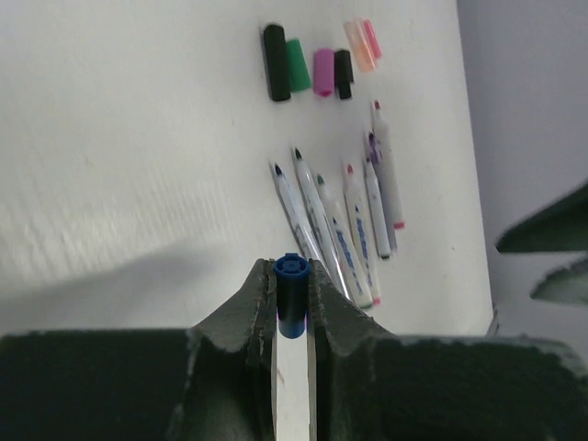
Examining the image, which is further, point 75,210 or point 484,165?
point 484,165

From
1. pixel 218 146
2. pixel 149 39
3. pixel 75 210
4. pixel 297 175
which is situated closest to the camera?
pixel 75 210

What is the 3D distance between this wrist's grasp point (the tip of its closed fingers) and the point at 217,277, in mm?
49

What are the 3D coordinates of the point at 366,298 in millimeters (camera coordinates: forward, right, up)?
(271, 54, -56)

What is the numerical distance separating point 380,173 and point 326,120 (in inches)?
2.80

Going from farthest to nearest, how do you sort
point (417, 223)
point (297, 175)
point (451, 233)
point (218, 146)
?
point (451, 233) > point (417, 223) > point (297, 175) > point (218, 146)

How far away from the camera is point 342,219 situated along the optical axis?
0.250 m

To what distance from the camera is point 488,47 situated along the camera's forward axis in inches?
20.95

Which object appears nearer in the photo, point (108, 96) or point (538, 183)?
point (108, 96)

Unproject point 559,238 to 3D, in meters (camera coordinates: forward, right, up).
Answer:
(0.173, 0.129, -0.007)

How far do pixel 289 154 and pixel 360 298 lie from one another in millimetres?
120

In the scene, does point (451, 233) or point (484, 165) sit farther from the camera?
point (484, 165)

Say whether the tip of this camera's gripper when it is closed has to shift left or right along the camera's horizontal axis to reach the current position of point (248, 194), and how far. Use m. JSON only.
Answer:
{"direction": "left", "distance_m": 0.025}

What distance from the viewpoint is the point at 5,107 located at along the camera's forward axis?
11.6cm

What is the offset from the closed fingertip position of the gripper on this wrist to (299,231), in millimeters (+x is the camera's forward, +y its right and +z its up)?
(74, 3, 14)

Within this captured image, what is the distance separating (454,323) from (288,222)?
338mm

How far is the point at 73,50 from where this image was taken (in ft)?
0.431

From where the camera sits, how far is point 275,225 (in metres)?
0.210

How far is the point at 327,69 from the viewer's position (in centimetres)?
24.1

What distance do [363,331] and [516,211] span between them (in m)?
0.605

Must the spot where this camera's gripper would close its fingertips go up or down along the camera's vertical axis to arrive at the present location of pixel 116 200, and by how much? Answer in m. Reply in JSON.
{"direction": "up", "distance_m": 0.027}

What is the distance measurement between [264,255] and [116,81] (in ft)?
0.363

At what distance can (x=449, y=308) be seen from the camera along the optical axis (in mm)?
441

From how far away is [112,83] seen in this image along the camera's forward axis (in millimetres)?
142

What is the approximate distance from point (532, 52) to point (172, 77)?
21.60 inches

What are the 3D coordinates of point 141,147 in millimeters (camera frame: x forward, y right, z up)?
(150, -64, 32)

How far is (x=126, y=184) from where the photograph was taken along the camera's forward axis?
145mm
